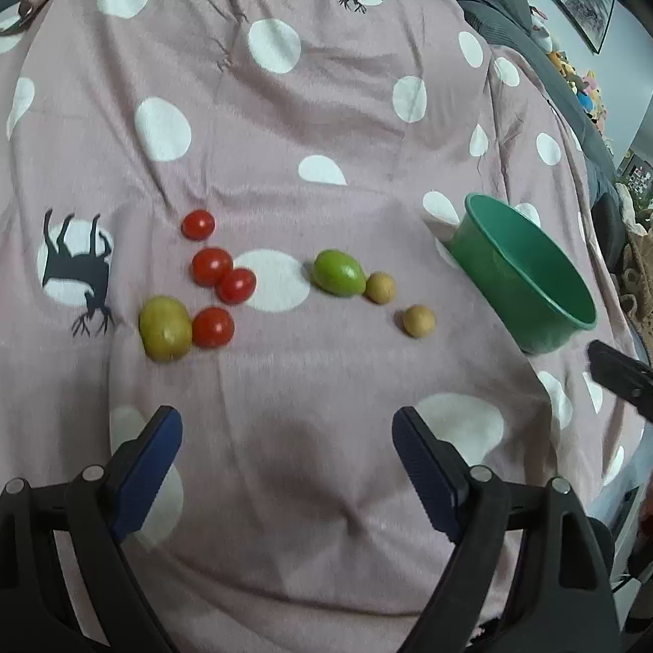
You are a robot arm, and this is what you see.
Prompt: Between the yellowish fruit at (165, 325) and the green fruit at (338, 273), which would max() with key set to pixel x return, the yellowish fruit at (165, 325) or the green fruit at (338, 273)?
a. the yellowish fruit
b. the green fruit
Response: b. the green fruit

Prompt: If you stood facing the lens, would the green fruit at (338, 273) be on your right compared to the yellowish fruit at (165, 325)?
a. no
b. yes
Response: a. no

